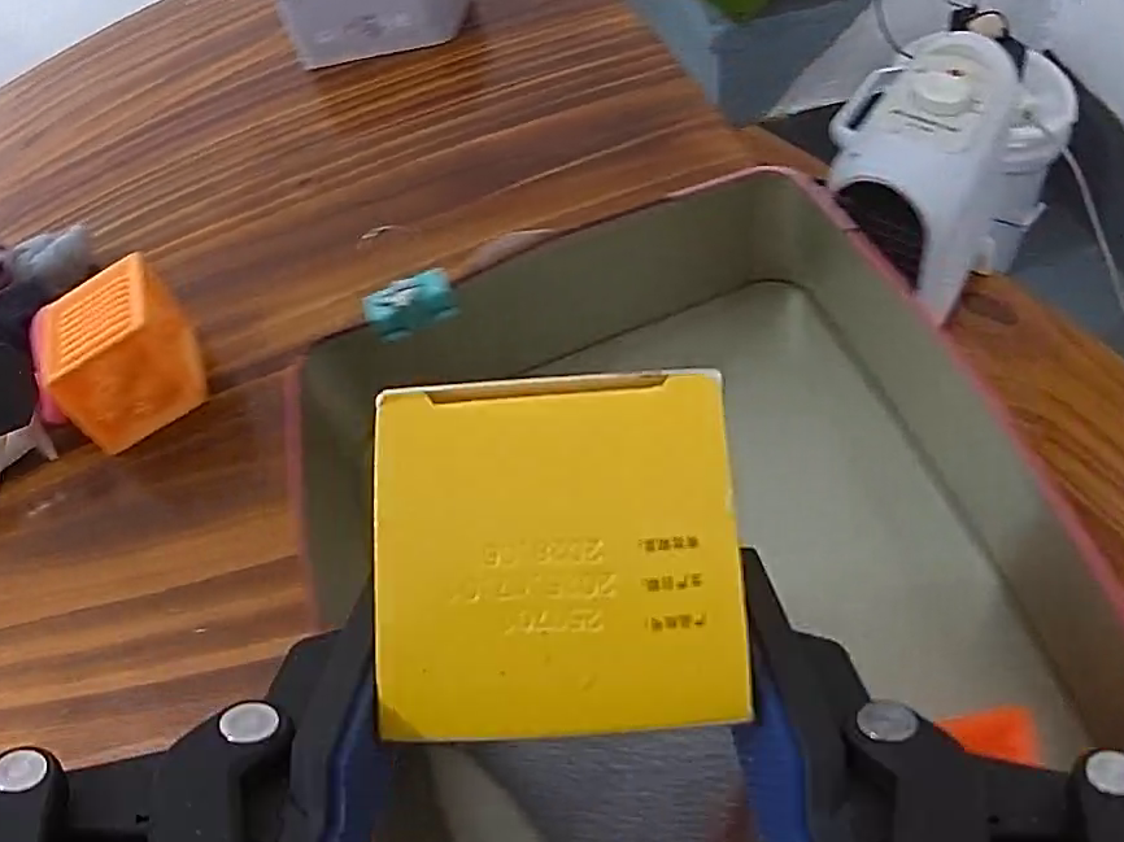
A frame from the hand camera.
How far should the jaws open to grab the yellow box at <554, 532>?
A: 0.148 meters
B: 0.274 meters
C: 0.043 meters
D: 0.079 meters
C

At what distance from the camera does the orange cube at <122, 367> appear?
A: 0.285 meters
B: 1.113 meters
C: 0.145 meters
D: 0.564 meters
A

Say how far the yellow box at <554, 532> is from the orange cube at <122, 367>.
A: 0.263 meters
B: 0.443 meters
A

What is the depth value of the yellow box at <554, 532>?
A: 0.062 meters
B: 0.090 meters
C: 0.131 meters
B

